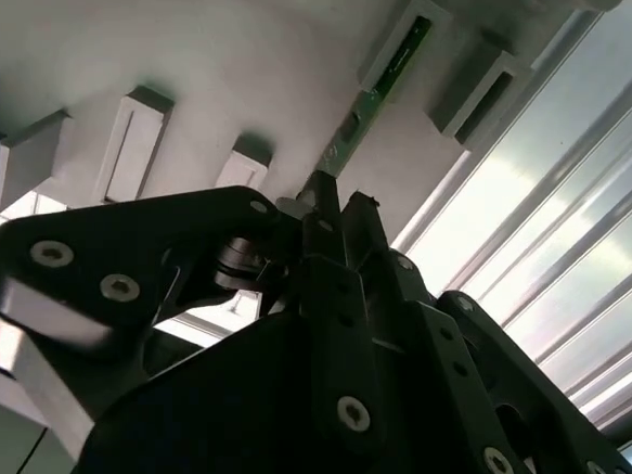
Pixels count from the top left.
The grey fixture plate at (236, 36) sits 16.5 cm from the camera.
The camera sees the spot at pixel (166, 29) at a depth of 16.4 cm.
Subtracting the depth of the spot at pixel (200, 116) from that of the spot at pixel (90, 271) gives -11.1 cm.
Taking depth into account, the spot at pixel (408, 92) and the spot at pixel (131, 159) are 12.2 cm apart.
